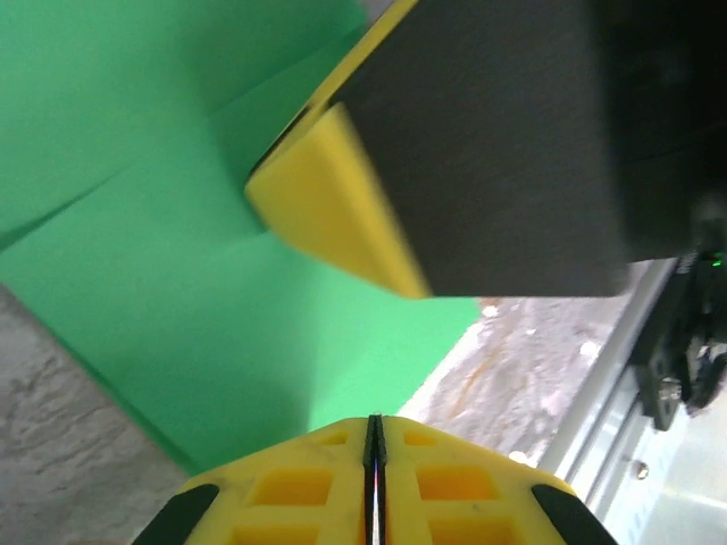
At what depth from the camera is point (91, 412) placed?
0.080 metres

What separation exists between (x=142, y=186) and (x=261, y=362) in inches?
1.75

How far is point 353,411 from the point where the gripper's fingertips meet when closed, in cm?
2.7

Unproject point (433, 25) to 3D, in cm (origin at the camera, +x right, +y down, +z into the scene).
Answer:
(0.7, -2.9, 5.1)

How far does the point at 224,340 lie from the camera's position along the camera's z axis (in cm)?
9.5

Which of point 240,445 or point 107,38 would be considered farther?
point 240,445

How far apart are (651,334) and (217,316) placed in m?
0.252

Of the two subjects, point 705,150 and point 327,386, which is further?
point 327,386

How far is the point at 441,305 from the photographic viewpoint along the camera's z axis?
0.140 meters

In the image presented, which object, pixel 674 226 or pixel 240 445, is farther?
pixel 240 445

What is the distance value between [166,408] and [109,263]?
0.030 m

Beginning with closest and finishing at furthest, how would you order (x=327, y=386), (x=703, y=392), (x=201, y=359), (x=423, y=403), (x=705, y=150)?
(x=705, y=150) → (x=201, y=359) → (x=327, y=386) → (x=423, y=403) → (x=703, y=392)

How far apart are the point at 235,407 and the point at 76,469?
30 mm

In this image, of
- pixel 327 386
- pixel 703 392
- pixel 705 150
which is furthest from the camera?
pixel 703 392

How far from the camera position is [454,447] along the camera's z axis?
0.074m

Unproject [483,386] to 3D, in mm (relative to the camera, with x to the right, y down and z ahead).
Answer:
(41, 40, 158)

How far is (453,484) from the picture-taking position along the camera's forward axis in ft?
0.233

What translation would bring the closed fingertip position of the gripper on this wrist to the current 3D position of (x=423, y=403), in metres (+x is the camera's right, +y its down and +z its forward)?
(0.015, 0.005, 0.045)

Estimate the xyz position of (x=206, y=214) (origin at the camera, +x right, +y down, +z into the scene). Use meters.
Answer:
(-0.033, -0.012, 0.090)

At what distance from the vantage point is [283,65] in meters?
0.099

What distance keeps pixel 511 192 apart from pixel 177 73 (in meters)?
0.067

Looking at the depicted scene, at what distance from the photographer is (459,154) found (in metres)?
0.060

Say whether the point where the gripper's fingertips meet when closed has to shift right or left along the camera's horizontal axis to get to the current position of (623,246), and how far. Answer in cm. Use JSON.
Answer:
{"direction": "right", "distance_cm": 3.6}

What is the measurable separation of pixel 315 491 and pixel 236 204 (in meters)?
0.058

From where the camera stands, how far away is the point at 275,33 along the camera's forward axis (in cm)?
9.7

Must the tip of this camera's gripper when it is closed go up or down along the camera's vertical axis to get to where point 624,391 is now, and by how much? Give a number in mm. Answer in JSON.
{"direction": "down", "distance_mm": 31}

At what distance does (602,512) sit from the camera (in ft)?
0.778
